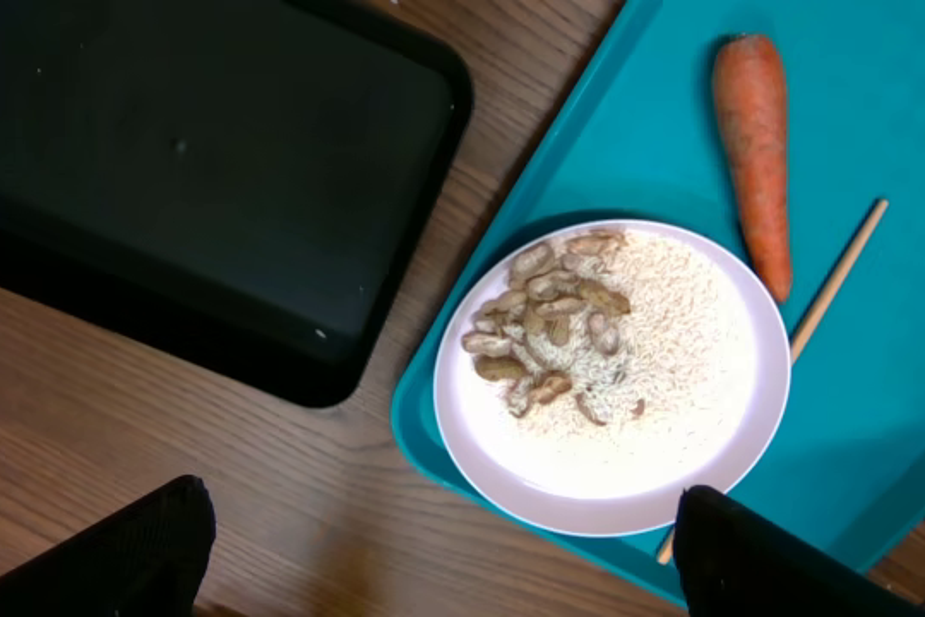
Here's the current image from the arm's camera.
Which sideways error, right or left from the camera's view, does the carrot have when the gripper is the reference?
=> Right
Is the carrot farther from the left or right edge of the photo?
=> Left
